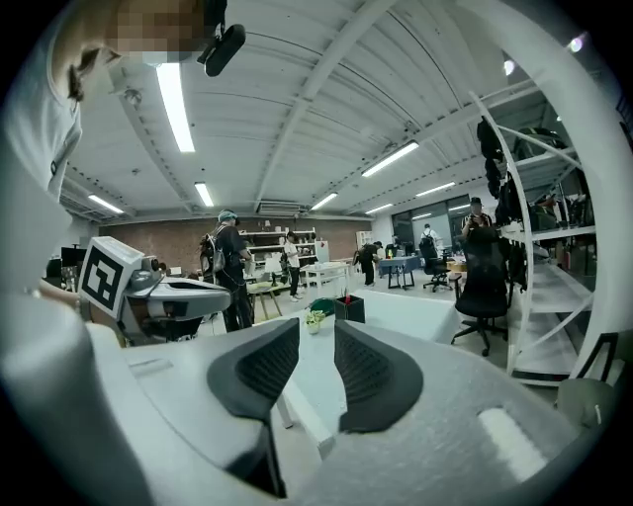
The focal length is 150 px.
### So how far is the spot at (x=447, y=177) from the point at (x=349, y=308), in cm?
~459cm.

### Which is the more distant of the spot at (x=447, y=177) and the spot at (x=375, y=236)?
The spot at (x=375, y=236).

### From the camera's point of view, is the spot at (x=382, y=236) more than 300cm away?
Yep.

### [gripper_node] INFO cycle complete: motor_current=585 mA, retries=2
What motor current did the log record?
The log recorded a motor current of 585 mA.

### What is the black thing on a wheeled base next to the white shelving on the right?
It is an office chair.

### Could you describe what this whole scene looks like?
This is a wide fisheye view of a bright, open workspace with a white ceiling, strip lights and a brick wall at the back. Several people are standing around among tables, office chairs and shelves. A pair of dark gripper fingers is in the foreground, with a pale table just beyond them.

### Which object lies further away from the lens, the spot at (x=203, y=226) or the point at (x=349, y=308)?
The spot at (x=203, y=226).

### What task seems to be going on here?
Unclear; the gripper isn't holding anything visible.

